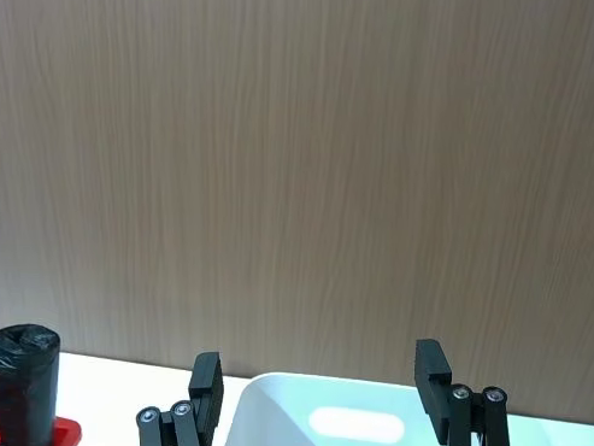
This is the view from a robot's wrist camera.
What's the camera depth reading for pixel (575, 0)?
about 36.4 cm

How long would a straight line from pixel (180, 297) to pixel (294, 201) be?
about 17.6 cm

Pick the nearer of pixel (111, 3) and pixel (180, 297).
pixel (111, 3)

